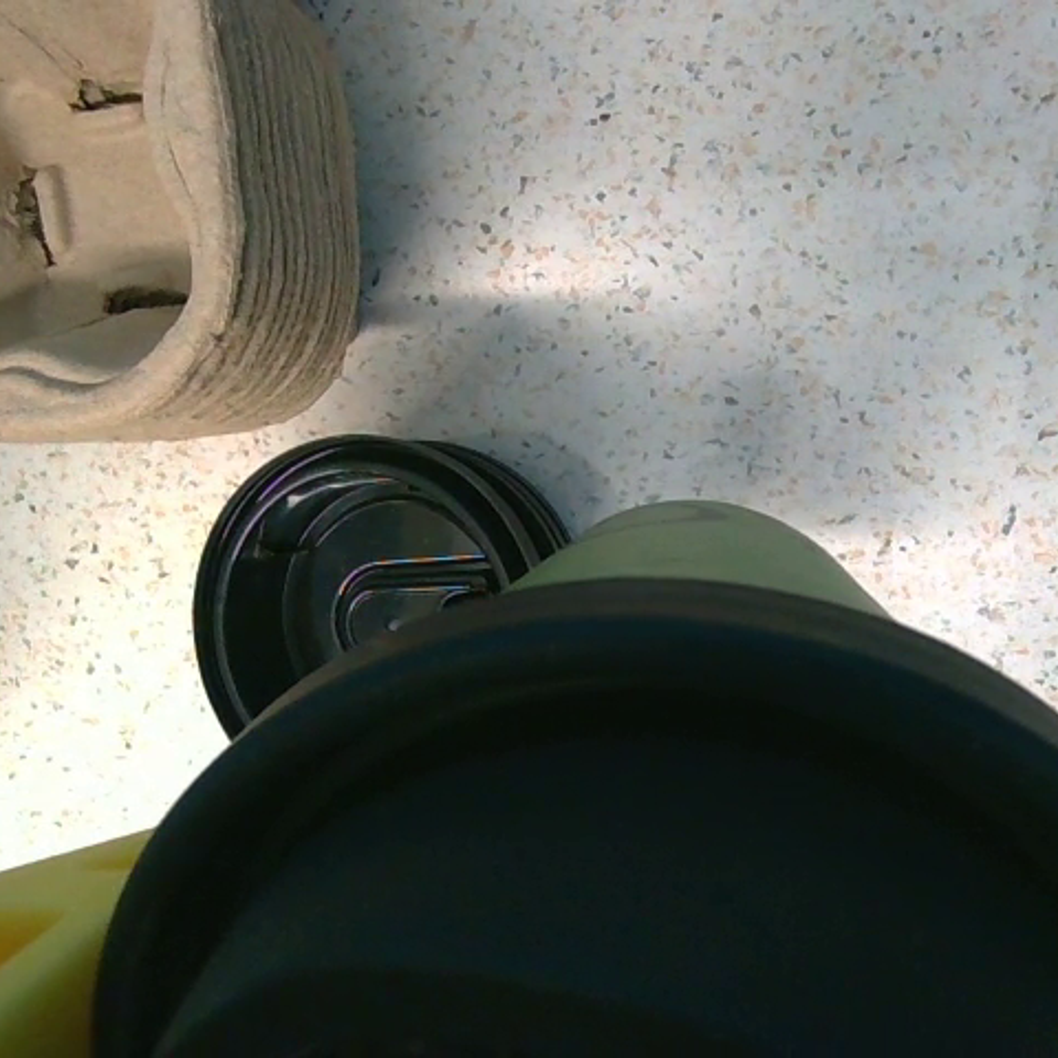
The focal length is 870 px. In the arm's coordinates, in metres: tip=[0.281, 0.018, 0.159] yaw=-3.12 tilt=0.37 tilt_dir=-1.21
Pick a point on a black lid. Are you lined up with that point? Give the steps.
Black lid: pixel (351, 538)
Spot straight below the gripper: (716, 602)
Error right in the picture ≈ -0.087 m
Error up in the picture ≈ 0.023 m
Picture right, in the arm's axes = (cos(yaw), sin(yaw)) = (cos(-3.12), sin(-3.12)) = (-1.000, -0.022)
Picture up, in the arm's axes = (-sin(yaw), cos(yaw)) = (0.022, -1.000)
Move = error right × picture right + error up × picture up = -0.087 × (-1.000, -0.022) + 0.023 × (0.022, -1.000) = (0.088, -0.021) m
Target = tip + move = (0.281, 0.018) + (0.088, -0.021) = (0.369, -0.003) m
Length of the move = √(0.088² + (-0.021)²) = 0.090 m
Lined up (within 0.02 m)? 0.090 ≥ 0.02, so no
